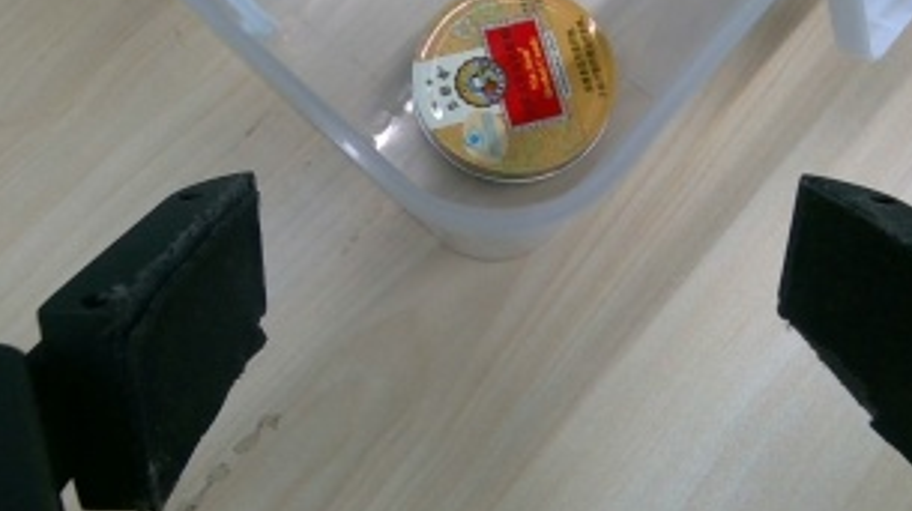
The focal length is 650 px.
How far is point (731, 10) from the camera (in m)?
0.253
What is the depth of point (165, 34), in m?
0.257
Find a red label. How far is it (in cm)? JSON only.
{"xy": [515, 82], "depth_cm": 21.9}
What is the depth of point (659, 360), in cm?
22.0
